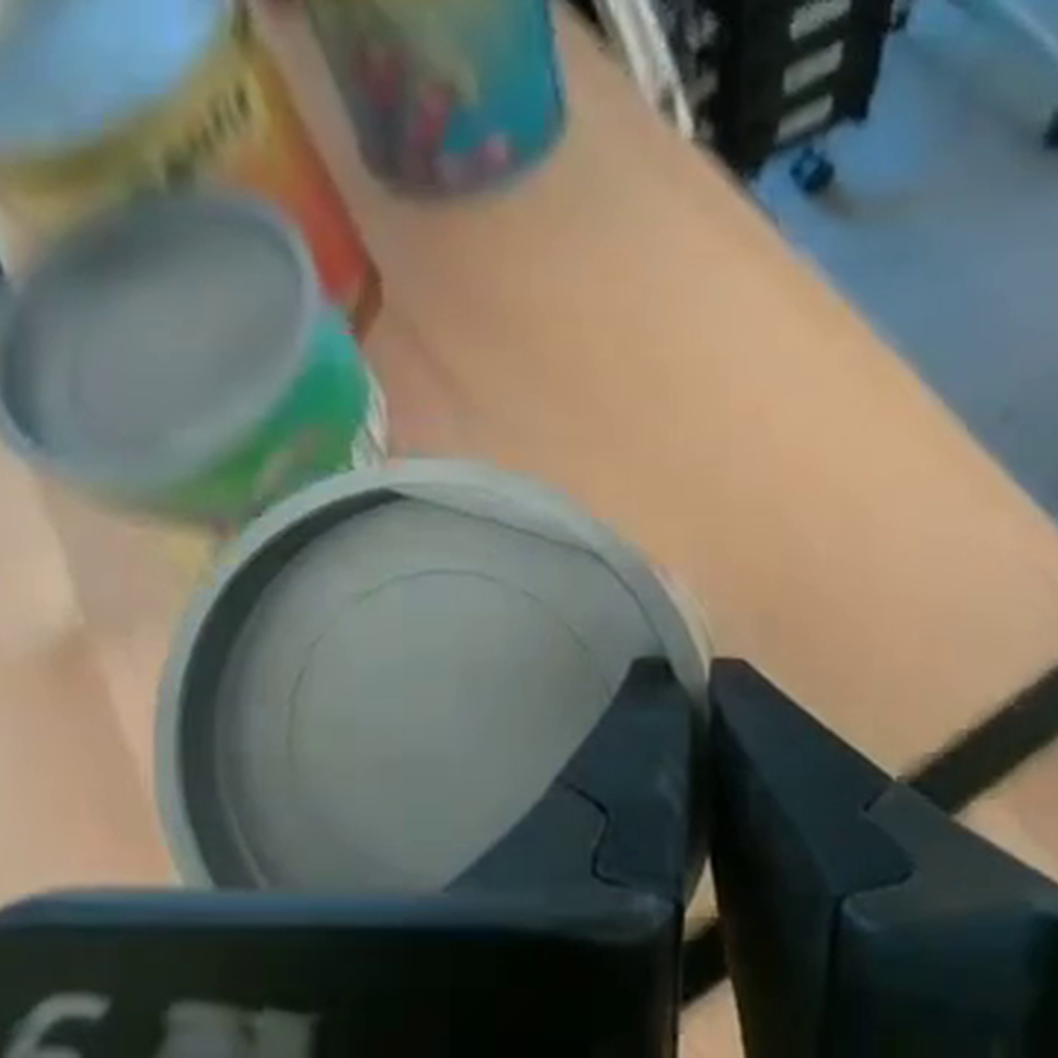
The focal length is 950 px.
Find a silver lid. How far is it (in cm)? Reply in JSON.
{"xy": [409, 683], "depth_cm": 11.7}
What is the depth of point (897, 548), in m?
0.234
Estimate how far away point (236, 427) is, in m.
0.166
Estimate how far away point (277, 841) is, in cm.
11.8
